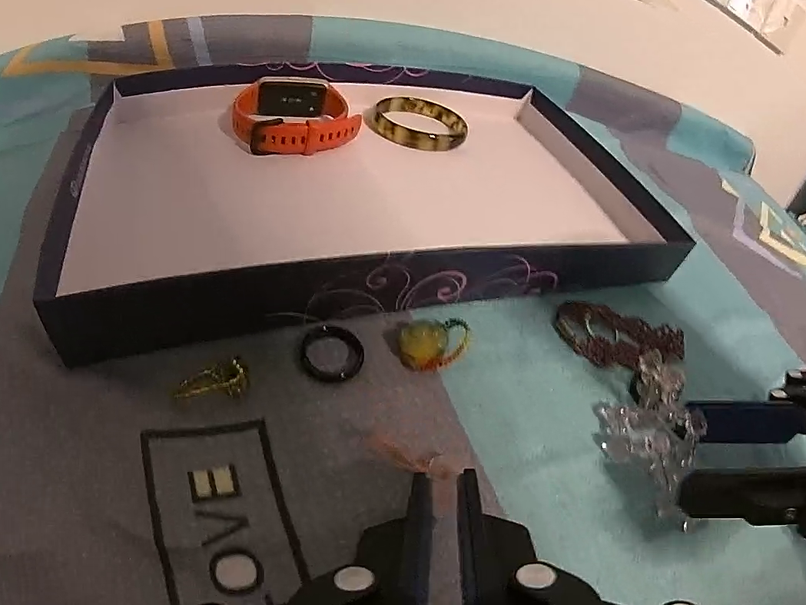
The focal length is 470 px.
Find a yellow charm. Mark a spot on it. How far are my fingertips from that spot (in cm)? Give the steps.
Where the fingertips would meet: at (440, 488), depth ~ 13.1 cm
Yellow charm: at (427, 350), depth ~ 16.5 cm
Forward = object depth - fingertip depth = 16.5 - 13.1 = 3.4 cm
Right of the fingertips ~ -0.5 cm
Down from the fingertips ~ -4.0 cm
Total distance = sqrt(forward**2 + right**2 + down**2) = sqrt(3.4**2 + (-0.5)**2 + (-4.0)**2) = 5.3 cm
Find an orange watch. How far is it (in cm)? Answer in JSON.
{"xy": [312, 107], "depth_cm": 24.4}
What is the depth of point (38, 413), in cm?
10.9
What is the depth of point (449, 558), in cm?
12.7
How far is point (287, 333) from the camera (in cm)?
15.7
